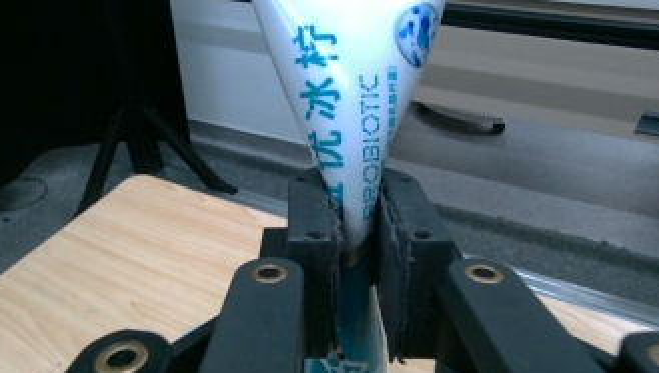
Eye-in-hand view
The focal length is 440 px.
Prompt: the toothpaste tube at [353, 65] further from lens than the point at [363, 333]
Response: no

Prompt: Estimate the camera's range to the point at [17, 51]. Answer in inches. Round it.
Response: 49

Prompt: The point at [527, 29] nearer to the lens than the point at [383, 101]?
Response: no

